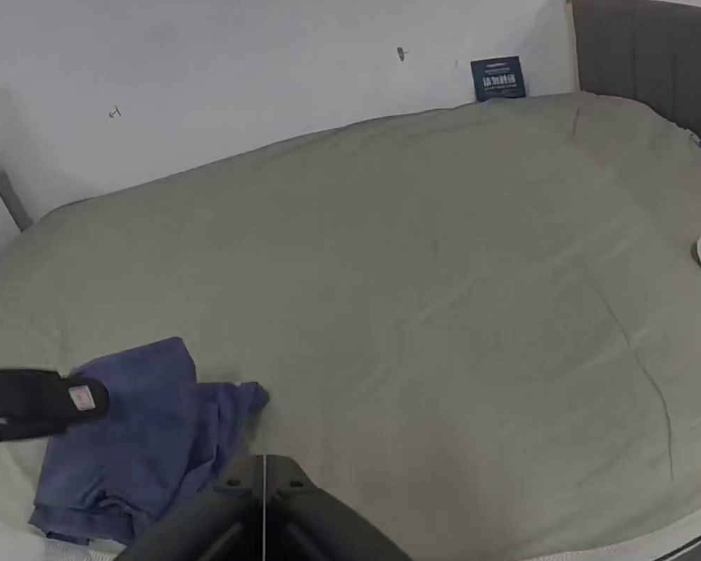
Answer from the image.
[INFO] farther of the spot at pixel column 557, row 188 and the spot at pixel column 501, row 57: The spot at pixel column 501, row 57
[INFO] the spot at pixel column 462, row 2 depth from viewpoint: 1.018 m
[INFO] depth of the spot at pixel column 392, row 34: 1.074 m
